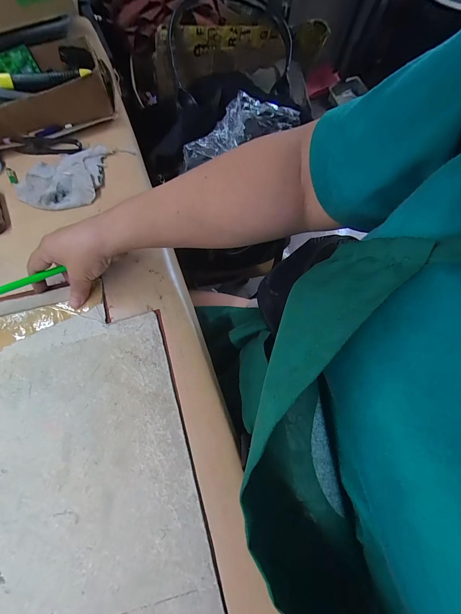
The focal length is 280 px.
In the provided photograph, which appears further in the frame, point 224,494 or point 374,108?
point 224,494

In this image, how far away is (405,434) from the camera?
0.132 meters

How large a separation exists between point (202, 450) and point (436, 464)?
187 mm

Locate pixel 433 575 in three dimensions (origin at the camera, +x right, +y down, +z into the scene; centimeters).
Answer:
(8.3, 11.1, 11.8)

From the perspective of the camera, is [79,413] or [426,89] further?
[79,413]

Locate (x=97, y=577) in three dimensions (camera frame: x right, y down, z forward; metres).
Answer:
(-0.112, 0.227, 0.213)

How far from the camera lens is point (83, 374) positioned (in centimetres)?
27.9

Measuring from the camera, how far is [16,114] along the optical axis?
0.377 metres

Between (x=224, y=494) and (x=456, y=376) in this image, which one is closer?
(x=456, y=376)

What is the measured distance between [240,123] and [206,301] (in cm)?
33.2

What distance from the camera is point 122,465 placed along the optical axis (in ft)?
0.812

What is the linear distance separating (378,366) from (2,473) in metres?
0.323

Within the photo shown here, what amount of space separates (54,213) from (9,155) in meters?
0.131

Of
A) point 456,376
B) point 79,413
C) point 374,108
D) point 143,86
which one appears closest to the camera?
point 456,376

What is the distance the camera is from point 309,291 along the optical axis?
0.548 feet

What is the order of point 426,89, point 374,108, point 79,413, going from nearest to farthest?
point 426,89, point 374,108, point 79,413

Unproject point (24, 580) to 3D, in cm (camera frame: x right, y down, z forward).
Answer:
(-17.1, 22.6, 20.5)

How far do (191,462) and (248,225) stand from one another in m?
0.224

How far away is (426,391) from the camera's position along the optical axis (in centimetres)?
13.3

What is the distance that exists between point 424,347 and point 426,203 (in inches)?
2.58

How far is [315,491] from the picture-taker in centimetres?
16.3

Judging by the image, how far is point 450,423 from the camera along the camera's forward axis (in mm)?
126

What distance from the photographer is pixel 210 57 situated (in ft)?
1.905
